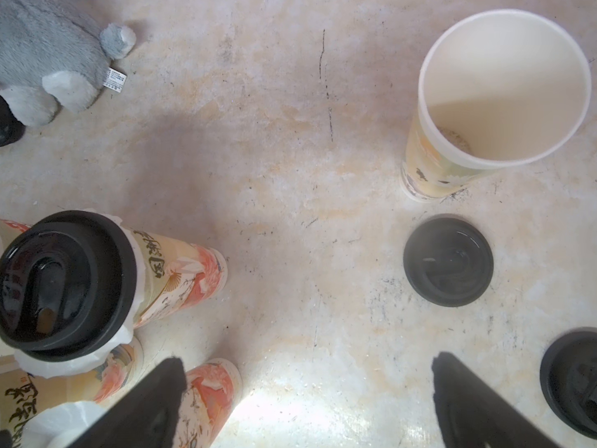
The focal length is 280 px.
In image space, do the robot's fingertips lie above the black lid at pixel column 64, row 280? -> no
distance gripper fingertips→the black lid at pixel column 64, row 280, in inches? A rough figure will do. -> about 6in
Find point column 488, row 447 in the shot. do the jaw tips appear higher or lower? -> higher
